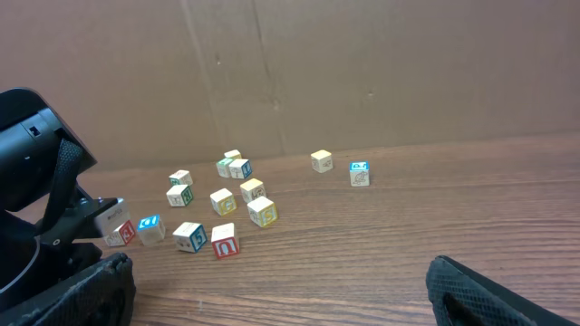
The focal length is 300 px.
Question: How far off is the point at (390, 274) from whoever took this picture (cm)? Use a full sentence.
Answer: The camera sees the point at (390, 274) at a depth of 31.4 cm.

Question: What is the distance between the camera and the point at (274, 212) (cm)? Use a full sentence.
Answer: Looking through the camera, the point at (274, 212) is about 43.6 cm away.

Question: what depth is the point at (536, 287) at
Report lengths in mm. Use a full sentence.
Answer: Measured from the camera, the point at (536, 287) is 270 mm away.

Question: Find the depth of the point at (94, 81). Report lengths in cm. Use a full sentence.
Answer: Seen from the camera, the point at (94, 81) lies at a depth of 68.6 cm.

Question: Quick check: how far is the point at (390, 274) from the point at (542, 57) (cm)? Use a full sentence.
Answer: The distance of the point at (390, 274) from the point at (542, 57) is about 46.4 cm.

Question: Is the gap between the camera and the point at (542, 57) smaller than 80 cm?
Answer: yes

